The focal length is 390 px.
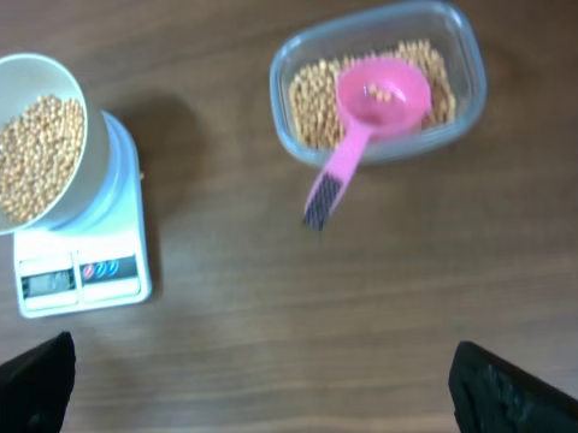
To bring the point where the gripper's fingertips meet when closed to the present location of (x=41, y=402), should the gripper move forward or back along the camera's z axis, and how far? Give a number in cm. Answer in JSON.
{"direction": "back", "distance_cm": 1.7}

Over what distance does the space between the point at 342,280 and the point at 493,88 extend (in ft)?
0.728

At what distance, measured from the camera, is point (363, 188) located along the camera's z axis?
369 millimetres

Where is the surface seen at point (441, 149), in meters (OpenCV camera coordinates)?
(0.137, -0.061, 0.363)

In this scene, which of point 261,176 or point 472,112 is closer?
point 472,112

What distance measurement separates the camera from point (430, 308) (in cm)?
34.2

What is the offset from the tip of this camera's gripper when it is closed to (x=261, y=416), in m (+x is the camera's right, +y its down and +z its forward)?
(-0.018, 0.147, 0.257)

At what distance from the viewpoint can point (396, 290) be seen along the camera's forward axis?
1.146 feet

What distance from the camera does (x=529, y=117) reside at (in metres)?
0.354

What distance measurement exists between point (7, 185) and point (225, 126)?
0.741ft

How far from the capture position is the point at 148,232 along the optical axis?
40.1cm

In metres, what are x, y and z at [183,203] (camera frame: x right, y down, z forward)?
(-0.110, -0.013, 0.399)

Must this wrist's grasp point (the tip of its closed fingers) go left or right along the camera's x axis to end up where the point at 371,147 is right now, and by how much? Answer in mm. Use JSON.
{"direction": "right", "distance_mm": 68}

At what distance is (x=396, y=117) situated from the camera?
32.1cm

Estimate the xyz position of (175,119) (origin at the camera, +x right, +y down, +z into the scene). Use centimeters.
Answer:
(-12.4, -10.6, 41.8)

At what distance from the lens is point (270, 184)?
1.268ft

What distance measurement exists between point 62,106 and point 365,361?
1.274ft

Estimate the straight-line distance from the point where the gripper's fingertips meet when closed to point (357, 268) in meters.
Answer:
0.273

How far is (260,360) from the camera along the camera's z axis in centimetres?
36.0

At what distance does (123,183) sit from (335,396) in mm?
287

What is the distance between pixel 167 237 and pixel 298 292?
14.6 centimetres

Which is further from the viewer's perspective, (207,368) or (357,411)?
(207,368)

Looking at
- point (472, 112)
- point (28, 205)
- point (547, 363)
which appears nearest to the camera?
point (472, 112)

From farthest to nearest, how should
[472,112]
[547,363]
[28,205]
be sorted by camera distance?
[28,205], [547,363], [472,112]

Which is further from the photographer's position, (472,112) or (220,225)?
(220,225)

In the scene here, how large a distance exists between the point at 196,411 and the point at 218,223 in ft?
0.593

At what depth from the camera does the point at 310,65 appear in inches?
13.81
